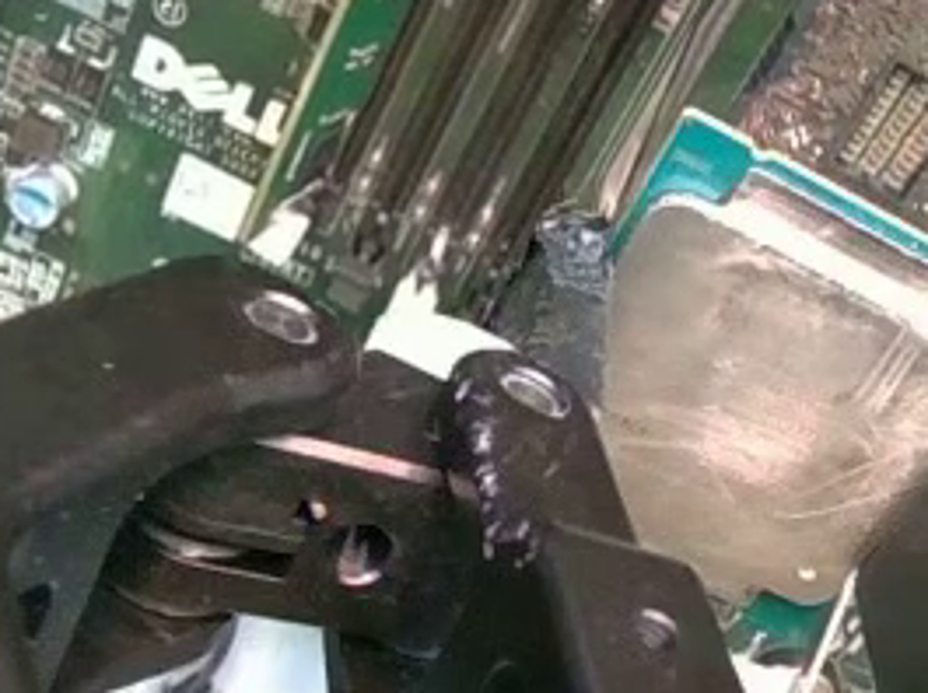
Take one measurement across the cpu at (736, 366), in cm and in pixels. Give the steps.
Real size ≈ 4.0 cm
Endpoints: (606, 293), (923, 471)
Size in the image = sqrt((923 - 606)^2 + (471 - 293)^2) = 364 px
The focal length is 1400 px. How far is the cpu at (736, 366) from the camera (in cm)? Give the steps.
Depth = focal length * real size / size in the image = 1400 * 4.0 / 364 = 15.4 cm
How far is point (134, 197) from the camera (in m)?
0.236
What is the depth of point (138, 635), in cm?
9.6
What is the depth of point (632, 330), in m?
0.141
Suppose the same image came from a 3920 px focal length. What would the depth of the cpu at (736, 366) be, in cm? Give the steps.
Depth = focal length * real size / size in the image = 3920 * 4.0 / 364 = 43.1 cm
